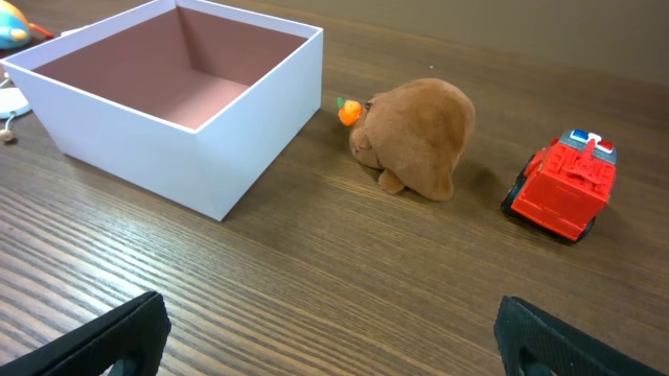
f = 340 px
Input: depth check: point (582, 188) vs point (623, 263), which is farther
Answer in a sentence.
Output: Ranking point (582, 188) and point (623, 263) by depth, the farther comes out as point (623, 263).
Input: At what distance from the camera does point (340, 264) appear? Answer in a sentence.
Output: From where the picture was taken, point (340, 264) is about 0.257m away.
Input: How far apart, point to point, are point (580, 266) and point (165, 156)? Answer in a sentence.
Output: The real-world distance between point (580, 266) and point (165, 156) is approximately 0.330m.
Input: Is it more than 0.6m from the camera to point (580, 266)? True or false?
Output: false
